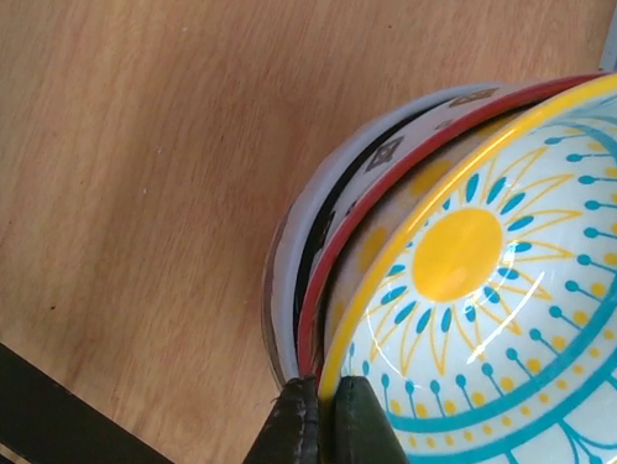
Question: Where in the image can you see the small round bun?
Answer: small round bun not visible

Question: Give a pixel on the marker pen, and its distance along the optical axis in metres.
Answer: not in this picture

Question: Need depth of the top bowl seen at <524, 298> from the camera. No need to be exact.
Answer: 0.15 metres

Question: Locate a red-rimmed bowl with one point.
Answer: <339, 249>

